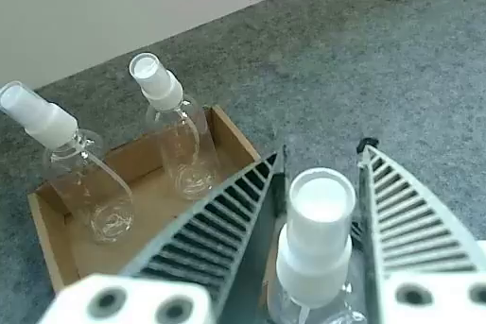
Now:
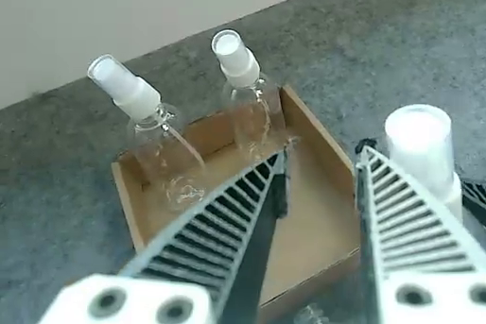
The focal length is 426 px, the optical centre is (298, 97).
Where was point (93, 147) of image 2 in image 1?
[10, 177]
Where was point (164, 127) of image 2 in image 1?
[84, 155]
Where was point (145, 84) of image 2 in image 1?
[59, 110]
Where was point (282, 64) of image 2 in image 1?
[214, 83]
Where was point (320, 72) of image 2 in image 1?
[252, 89]
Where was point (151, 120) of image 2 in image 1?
[68, 148]
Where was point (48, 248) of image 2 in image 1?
out of view
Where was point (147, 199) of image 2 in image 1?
[69, 231]
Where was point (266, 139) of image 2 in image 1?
[196, 161]
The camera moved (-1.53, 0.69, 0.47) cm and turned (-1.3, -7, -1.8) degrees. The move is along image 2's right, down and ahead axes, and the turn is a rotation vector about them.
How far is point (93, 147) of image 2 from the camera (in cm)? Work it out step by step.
Same point in image 1: (10, 177)
Lens distortion: small
Corrected for the turn = (10, 177) rotated by (1.3, 7, 1.8) degrees = (79, 154)
Parallax in x = 79 − 93 = -14 px
Pixels from centre = 79 − 298 = -219 px
Depth = (focal length × move right − pixels from centre × move ahead) ÷ parallax = (426 × (-1.53) − (-219) × 0.47) ÷ (-14) = (-651.78 − (-102.93)) ÷ (-14) = -548.85 ÷ (-14) = 39.2 cm
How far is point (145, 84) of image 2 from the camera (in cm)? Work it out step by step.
Same point in image 1: (59, 110)
Lens distortion: small
Corrected for the turn = (59, 110) rotated by (1.3, 7, 1.8) degrees = (123, 94)
Parallax in x = 123 − 145 = -22 px
Pixels from centre = 123 − 298 = -175 px
Depth = (focal length × move right − pixels from centre × move ahead) ÷ parallax = (426 × (-1.53) − (-175) × 0.47) ÷ (-22) = (-651.78 − (-82.25)) ÷ (-22) = -569.53 ÷ (-22) = 25.9 cm
